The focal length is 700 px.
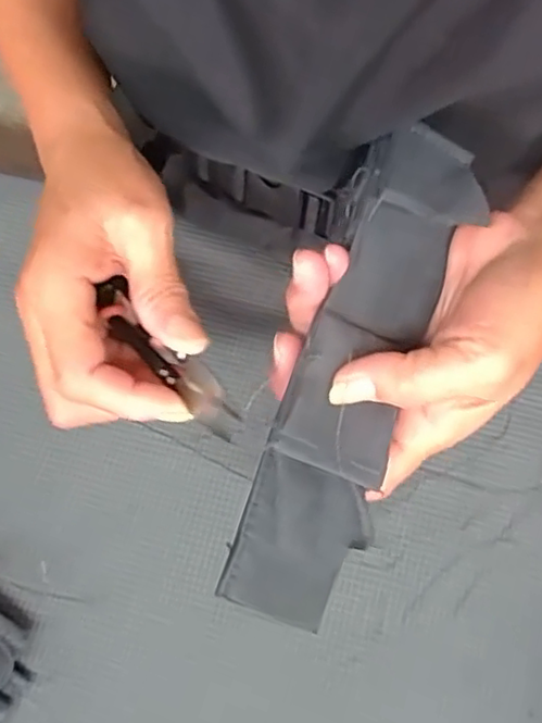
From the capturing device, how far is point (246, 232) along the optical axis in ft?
1.275

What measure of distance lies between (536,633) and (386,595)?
7.2 centimetres

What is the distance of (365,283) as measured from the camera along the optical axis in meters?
0.255

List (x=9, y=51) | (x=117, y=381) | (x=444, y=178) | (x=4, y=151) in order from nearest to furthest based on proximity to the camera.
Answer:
(x=117, y=381) → (x=444, y=178) → (x=9, y=51) → (x=4, y=151)

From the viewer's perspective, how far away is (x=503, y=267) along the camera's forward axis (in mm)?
251

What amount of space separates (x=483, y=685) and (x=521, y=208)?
0.223m

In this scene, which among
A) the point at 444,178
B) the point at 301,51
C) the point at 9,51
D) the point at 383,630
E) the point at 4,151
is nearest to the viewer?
the point at 301,51

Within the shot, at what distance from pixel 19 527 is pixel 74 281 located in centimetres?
17.9

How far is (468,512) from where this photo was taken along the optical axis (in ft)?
1.185

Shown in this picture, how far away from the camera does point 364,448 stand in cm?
25.2

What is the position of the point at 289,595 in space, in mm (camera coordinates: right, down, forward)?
(6, 78, 247)

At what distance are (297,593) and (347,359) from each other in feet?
0.266

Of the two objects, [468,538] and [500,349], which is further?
[468,538]

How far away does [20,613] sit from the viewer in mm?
346

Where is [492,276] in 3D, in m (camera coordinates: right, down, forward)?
(0.079, -0.031, 0.251)

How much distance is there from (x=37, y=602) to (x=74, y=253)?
19.1cm

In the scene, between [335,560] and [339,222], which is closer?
[335,560]

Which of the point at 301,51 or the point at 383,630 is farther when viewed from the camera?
the point at 383,630

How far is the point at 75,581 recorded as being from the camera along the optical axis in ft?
1.183

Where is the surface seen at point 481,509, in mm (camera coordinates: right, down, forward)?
(105, 72, 362)

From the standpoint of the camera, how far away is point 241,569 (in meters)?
0.238

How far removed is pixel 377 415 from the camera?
25.5 centimetres

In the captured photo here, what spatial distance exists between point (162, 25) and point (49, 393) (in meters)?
0.136
